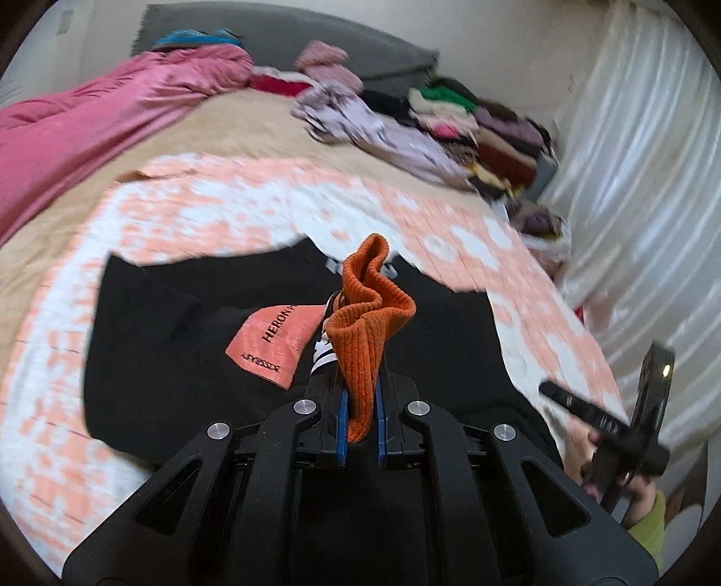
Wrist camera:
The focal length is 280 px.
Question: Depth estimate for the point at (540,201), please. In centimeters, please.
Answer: 161.8

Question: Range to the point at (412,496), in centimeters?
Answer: 17.3

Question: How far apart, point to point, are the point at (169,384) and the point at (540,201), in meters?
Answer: 2.162

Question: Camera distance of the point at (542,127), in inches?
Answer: 61.2

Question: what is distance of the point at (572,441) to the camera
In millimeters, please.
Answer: 261

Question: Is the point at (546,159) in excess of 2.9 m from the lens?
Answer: no

